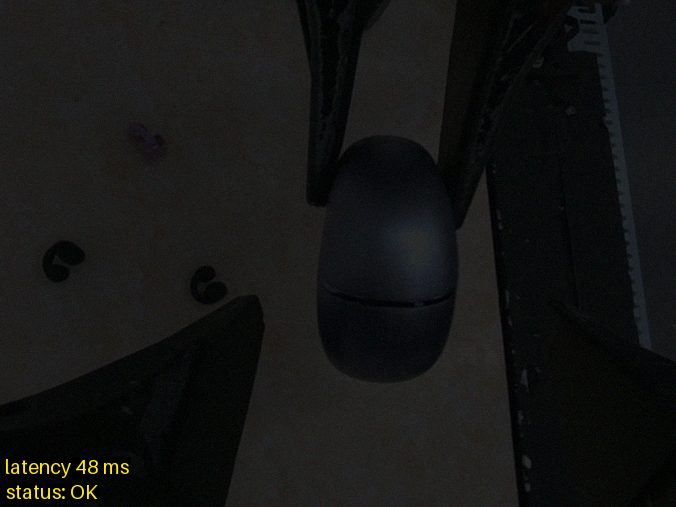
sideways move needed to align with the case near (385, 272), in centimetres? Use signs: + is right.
-0.2

